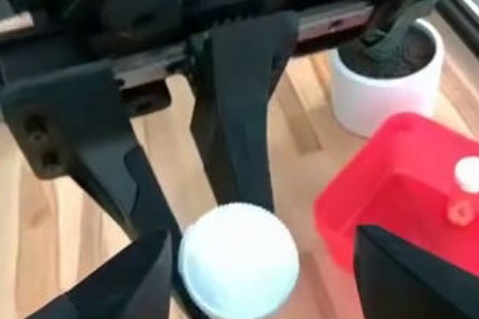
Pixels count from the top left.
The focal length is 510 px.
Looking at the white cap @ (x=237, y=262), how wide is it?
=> 26 mm
